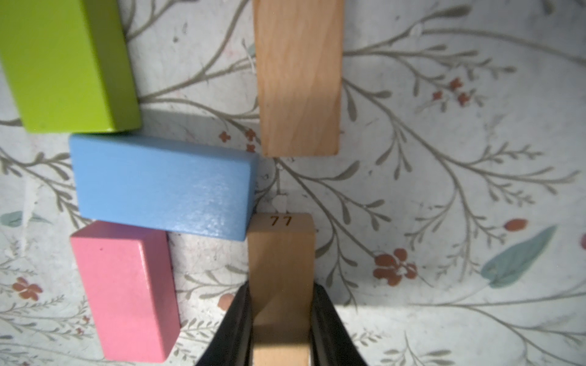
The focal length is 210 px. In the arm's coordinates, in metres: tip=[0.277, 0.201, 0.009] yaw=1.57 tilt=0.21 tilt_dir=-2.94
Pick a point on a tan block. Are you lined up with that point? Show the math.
Tan block: at (280, 253)
Where the gripper would land: (285, 296)
Offset right in the picture ≈ -0.002 m
Offset up in the picture ≈ 0.030 m
Picture right, in the arm's axes = (cos(yaw), sin(yaw)) = (cos(1.57), sin(1.57)) = (0.001, 1.000)
Picture up, in the arm's axes = (-sin(yaw), cos(yaw)) = (-1.000, 0.001)
Move = offset right × picture right + offset up × picture up = -0.002 × (0.001, 1.000) + 0.030 × (-1.000, 0.001) = (-0.030, -0.002) m
New position = tip + move = (0.277, 0.201) + (-0.030, -0.002) = (0.247, 0.199) m
Length of the move = √((-0.030)² + (-0.002)²) = 0.030 m
Lined up (within 0.02 m)? 0.030 ≥ 0.02, so no
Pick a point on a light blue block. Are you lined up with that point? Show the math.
Light blue block: at (162, 187)
Where the gripper would land: (285, 296)
Offset right in the picture ≈ -0.042 m
Offset up in the picture ≈ 0.053 m
Picture right, in the arm's axes = (cos(yaw), sin(yaw)) = (cos(1.57), sin(1.57)) = (0.001, 1.000)
Picture up, in the arm's axes = (-sin(yaw), cos(yaw)) = (-1.000, 0.001)
Move = offset right × picture right + offset up × picture up = -0.042 × (0.001, 1.000) + 0.053 × (-1.000, 0.001) = (-0.053, -0.042) m
New position = tip + move = (0.277, 0.201) + (-0.053, -0.042) = (0.224, 0.159) m
Length of the move = √((-0.053)² + (-0.042)²) = 0.068 m
Lined up (within 0.02 m)? 0.068 ≥ 0.02, so no
